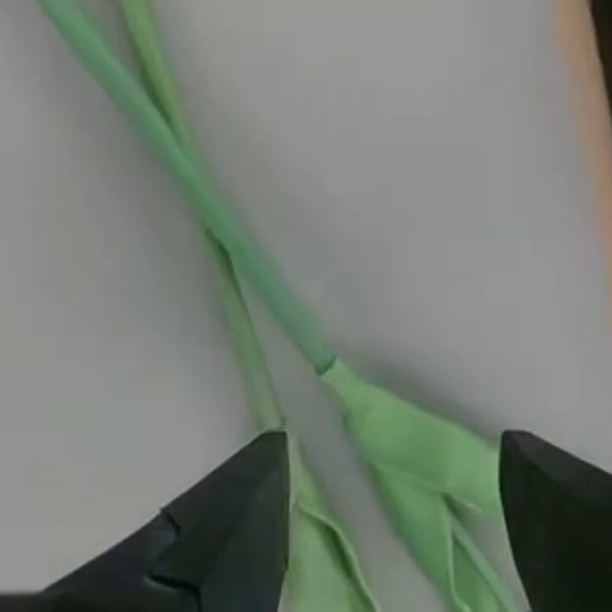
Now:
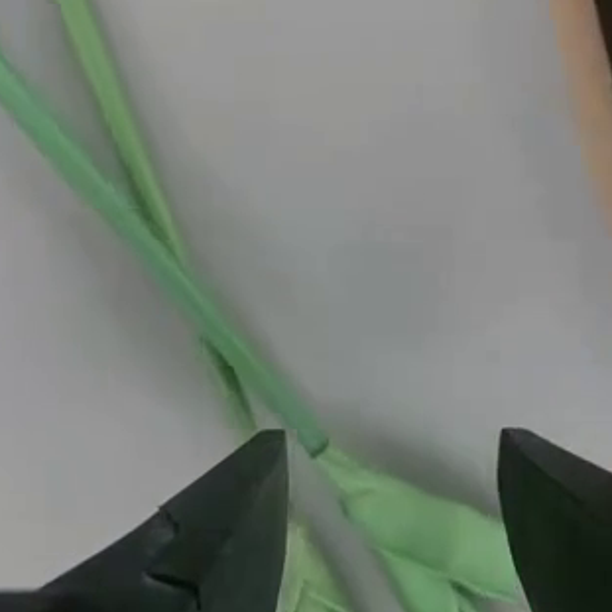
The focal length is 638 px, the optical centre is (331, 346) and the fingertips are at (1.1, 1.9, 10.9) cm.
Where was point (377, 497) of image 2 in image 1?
[377, 412]
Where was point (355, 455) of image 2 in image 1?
[359, 371]
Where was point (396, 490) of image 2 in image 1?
[395, 406]
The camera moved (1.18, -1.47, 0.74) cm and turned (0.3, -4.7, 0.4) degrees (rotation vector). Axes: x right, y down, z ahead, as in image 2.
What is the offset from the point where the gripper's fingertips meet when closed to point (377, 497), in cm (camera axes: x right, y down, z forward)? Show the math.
Match in image 1: (377, 412)
Lens distortion: small
With the camera's turn undone = (377, 412) rotated by (-0.3, 4.7, -0.4) degrees = (431, 416)
Shift in y = 416 − 497 = -81 px
Pixels from centre = 416 − 346 = 70 px
Depth = (focal length × move down − pixels from centre × move ahead) / shift = (638 × (-1.47) − 70 × 0.74) / (-81) = (-937.86 − 51.8) / (-81) = -989.66 / (-81) = 12.2 cm
Right of the camera = (x − centre x) × depth / focal length = (377 − 331) × 12.2 / 638 = 0.9 cm
Down from the camera = (y − centre y) × depth / focal length = (497 − 346) × 12.2 / 638 = 2.9 cm
Offset = (right, down, depth) − fingertips = (0.9, 2.9, 12.2) − (1.1, 1.9, 10.9) = (-0.2, 1.0, 1.3) cm
Would the fingertips close on that exact spot? maybe
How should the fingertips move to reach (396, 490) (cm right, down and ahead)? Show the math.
Match in image 1: (395, 406)
Lens distortion: small
With the camera's turn undone = (395, 406) rotated by (-0.3, 4.7, -0.4) degrees = (449, 409)
Shift in y = 409 − 490 = -81 px
Pixels from centre = 409 − 346 = 63 px
Depth = (focal length × move down − pixels from centre × move ahead) / shift = (638 × (-1.47) − 63 × 0.74) / (-81) = (-937.86 − 46.62) / (-81) = -984.48 / (-81) = 12.2 cm
Right of the camera = (x − centre x) × depth / focal length = (396 − 331) × 12.2 / 638 = 1.2 cm
Down from the camera = (y − centre y) × depth / focal length = (490 − 346) × 12.2 / 638 = 2.8 cm
Offset = (right, down, depth) − fingertips = (1.2, 2.8, 12.2) − (1.1, 1.9, 10.9) = (0.1, 0.9, 1.3) cm
Would the fingertips close on that exact spot? maybe
